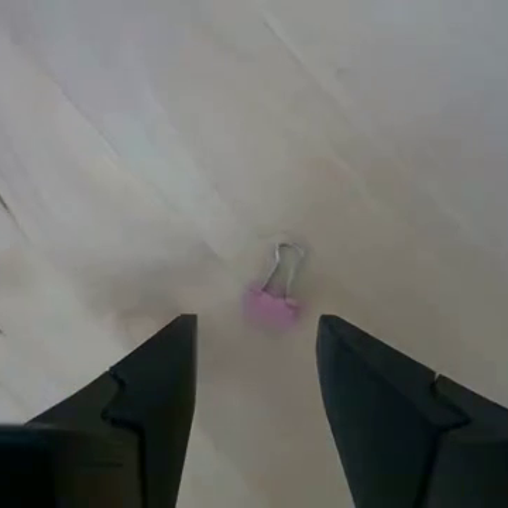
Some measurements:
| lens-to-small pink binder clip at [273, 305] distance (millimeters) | 145 |
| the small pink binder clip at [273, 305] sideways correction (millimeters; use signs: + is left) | -7 |
